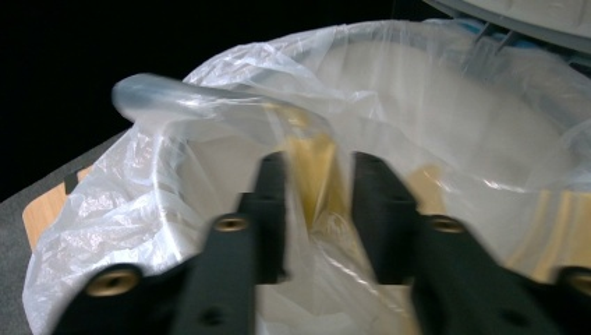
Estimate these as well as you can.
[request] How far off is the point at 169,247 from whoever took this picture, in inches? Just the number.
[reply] 4.8
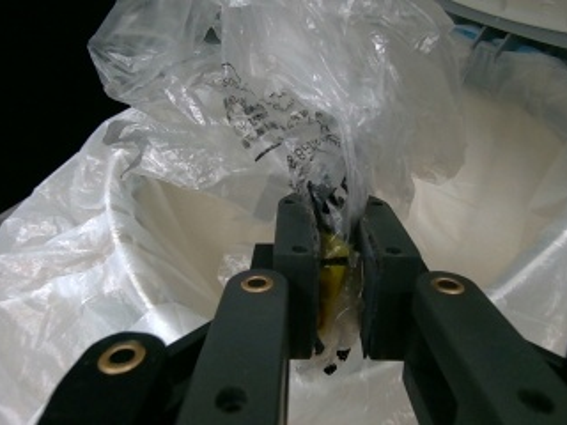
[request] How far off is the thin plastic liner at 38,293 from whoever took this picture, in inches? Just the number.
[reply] 5.5
